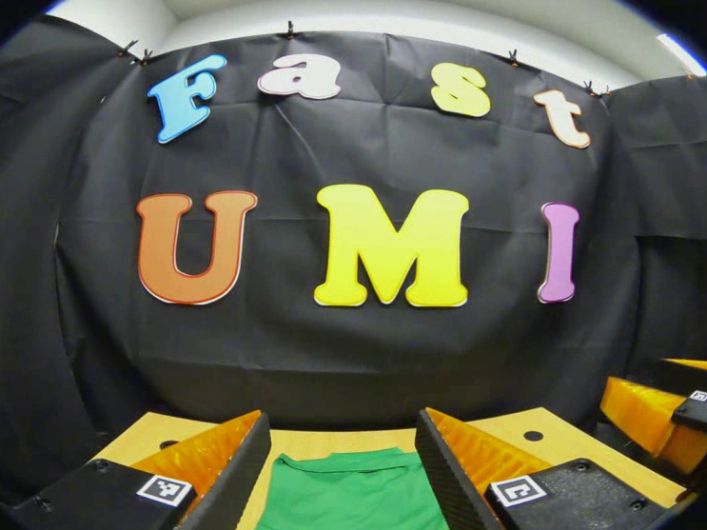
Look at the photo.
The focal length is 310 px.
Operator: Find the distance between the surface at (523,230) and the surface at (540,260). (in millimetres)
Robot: 93
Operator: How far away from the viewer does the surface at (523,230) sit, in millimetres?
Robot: 657
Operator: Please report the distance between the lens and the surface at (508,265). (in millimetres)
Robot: 648
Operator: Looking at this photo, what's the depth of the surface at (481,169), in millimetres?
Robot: 675
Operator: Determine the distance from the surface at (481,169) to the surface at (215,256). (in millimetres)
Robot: 670
